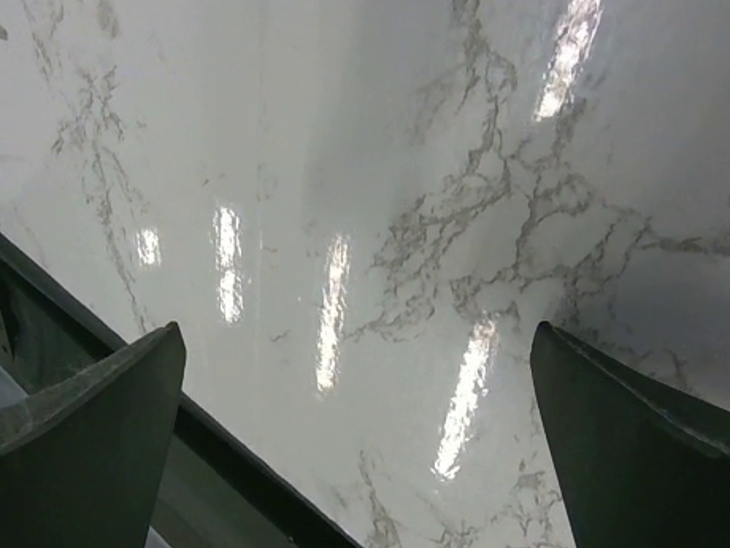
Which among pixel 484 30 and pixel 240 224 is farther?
pixel 240 224

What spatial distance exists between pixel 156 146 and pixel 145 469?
0.457 feet

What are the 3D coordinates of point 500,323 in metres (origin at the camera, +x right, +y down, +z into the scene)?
(0.035, 0.012, 0.159)

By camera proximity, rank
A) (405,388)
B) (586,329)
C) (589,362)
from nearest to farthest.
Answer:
(589,362), (586,329), (405,388)

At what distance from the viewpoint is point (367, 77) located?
6.06 inches

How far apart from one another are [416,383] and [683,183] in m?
0.099

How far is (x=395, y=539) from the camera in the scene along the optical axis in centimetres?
23.3

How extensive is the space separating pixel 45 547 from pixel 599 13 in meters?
0.127

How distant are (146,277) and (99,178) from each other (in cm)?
4.8

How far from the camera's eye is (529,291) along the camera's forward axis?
0.489ft

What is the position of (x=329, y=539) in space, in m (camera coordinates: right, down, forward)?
(-0.016, 0.116, 0.275)

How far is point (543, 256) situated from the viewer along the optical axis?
14.3 cm

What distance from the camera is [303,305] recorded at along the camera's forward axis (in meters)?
0.210

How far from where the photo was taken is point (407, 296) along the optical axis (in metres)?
0.177

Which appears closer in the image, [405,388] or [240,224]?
[405,388]

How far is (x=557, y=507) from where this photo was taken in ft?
0.566

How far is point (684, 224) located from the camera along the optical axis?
4.71 inches

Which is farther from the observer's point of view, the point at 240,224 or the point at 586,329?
the point at 240,224

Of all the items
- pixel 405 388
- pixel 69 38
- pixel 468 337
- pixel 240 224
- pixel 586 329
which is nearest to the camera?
pixel 586 329

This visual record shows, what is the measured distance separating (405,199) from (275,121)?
4.9 cm

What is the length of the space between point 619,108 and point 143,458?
0.381ft

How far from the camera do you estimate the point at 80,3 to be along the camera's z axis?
22.4cm

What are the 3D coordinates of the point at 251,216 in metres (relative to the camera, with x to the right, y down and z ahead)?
(-0.038, -0.019, 0.209)
